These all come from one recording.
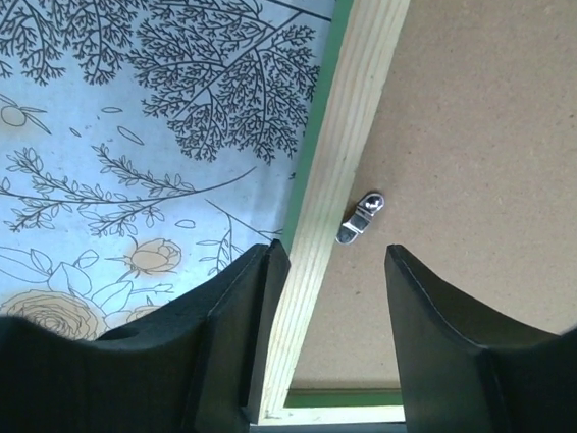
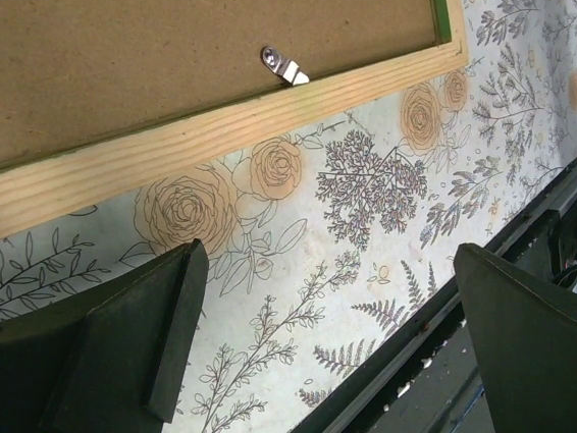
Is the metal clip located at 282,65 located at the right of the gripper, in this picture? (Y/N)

N

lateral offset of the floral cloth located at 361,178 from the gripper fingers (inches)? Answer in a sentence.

The side-to-side move that centers the gripper on the floral cloth located at 361,178 is 0.6 in right.

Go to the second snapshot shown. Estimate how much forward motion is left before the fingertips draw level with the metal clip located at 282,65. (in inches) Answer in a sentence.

Looking down the gripper's axis, the fingertips are behind the metal clip located at 282,65 by 2.8 in.

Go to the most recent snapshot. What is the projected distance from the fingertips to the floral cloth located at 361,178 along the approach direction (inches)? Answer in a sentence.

Along where the gripper points, the separation between its tips and the floral cloth located at 361,178 is 2.6 in.

